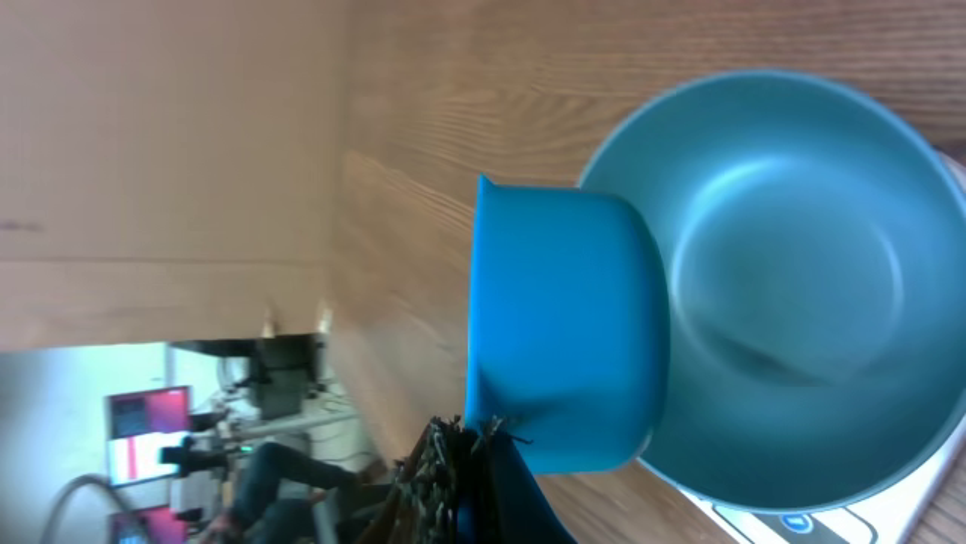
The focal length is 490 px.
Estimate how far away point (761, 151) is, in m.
0.223
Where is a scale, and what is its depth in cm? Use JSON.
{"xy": [877, 520], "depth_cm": 21.0}
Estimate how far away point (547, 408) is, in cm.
10.7
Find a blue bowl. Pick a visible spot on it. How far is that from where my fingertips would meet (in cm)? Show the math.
Where the fingertips would meet: at (477, 449), depth: about 9.5 cm
Blue bowl: at (790, 189), depth: about 22.0 cm
Ahead = object depth - fingertip depth = 22.0 - 9.5 = 12.5 cm
Right of the fingertips: about 14.1 cm
Down from the fingertips: about -7.1 cm
Total distance = sqrt(ahead^2 + right^2 + down^2) = sqrt(12.5^2 + 14.1^2 + (-7.1)^2) = 20.1 cm
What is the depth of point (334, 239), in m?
0.939
